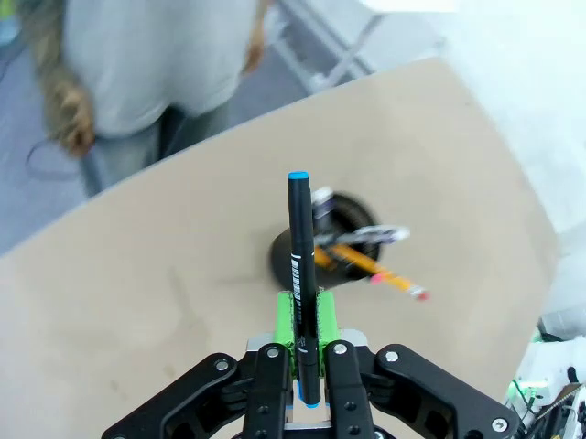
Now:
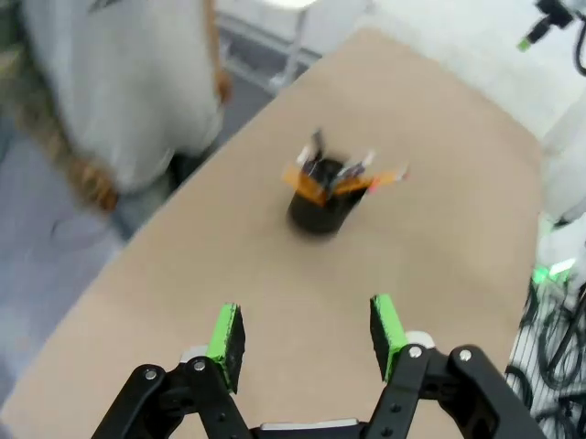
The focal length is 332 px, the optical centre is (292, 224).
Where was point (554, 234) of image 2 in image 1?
[538, 344]
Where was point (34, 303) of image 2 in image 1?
out of view
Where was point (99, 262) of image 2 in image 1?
[64, 206]
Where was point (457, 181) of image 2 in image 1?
[473, 270]
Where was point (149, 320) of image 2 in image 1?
[59, 327]
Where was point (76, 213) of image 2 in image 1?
[60, 146]
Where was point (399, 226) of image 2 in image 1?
[396, 307]
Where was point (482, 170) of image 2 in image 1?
[500, 264]
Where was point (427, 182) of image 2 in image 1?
[442, 262]
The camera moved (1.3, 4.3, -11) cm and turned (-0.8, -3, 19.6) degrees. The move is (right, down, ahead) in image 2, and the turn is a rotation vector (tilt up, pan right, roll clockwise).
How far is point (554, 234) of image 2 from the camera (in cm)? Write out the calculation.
Same point in image 1: (538, 344)
Lens distortion: too large to triangulate
Estimated depth ≈ 73.2 cm
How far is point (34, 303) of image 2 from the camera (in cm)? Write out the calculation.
Same point in image 1: out of view, so can't triangulate
Estimated depth ≈ 107.8 cm
